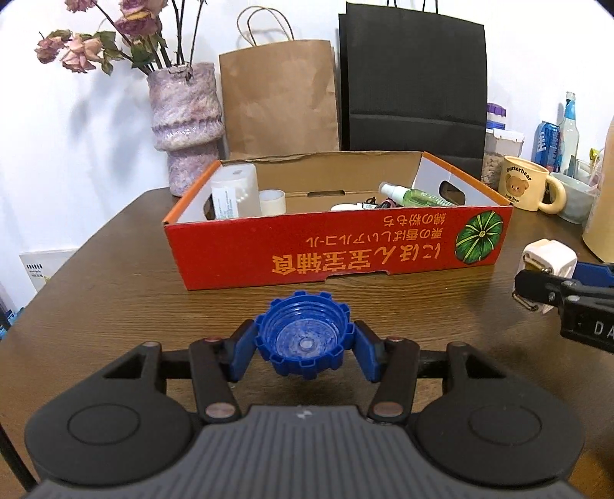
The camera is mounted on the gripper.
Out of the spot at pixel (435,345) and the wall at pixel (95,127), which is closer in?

The spot at pixel (435,345)

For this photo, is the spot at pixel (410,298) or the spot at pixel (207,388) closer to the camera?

The spot at pixel (207,388)

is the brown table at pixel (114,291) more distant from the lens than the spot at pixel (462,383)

Yes

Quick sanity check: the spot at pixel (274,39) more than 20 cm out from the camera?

Yes

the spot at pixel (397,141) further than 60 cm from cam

No

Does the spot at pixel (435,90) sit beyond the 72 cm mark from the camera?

No

